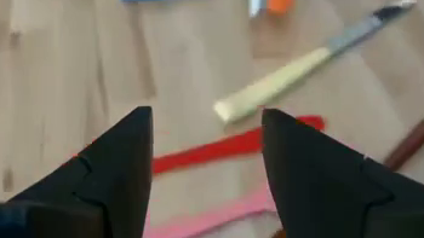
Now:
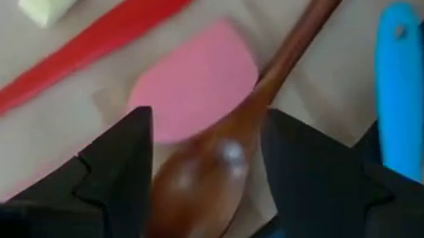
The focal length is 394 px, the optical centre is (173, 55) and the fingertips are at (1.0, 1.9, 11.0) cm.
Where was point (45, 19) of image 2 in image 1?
[228, 118]
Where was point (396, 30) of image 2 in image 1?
out of view
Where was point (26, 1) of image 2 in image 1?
[218, 107]
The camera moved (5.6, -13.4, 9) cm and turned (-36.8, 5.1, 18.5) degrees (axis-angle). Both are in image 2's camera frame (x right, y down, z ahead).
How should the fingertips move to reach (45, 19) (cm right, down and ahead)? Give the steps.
Same point in image 1: (228, 118)
Lens distortion: small
Corrected for the turn = (228, 118) rotated by (36.8, -5.1, -18.5) degrees = (170, -165)
Parallax in y = -165 - 19 = -184 px
Pixels from centre = -165 - 55 = -220 px
Depth = (focal length * move down - pixels from centre * move ahead) / parallax = (394 * (-13.4) - (-220) * 9) / (-184) = (-5279.6 - (-1980)) / (-184) = -3299.6 / (-184) = 17.9 cm
Right of the camera = (x - centre x) * depth / focal length = (45 - 173) * 17.9 / 394 = -5.8 cm
Down from the camera = (y - centre y) * depth / focal length = (19 - 55) * 17.9 / 394 = -1.6 cm
Offset = (right, down, depth) - fingertips = (-5.8, -1.6, 17.9) - (1.0, 1.9, 11.0) = (-6.8, -3.5, 6.9) cm
If I closed now, would that point be between the fingertips? no
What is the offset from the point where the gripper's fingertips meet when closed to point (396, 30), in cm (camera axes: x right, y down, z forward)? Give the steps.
Same point in image 1: out of view, so can't triangulate
Depth ~ 14.4 cm
Right of the camera ~ 8.3 cm
Down from the camera ~ -0.9 cm
Offset = (right, down, depth) - fingertips = (8.3, -0.9, 14.4) - (1.0, 1.9, 11.0) = (7.3, -2.8, 3.4) cm
If I closed now, would that point be between the fingertips? no
